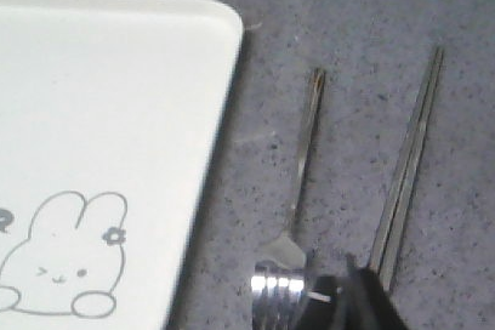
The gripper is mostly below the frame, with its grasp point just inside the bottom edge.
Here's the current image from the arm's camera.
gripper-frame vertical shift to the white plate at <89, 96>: 1 inch down
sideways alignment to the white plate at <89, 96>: 6 inches to the left
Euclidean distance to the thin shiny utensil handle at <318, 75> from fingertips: 11 inches
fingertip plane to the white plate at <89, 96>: 10 inches
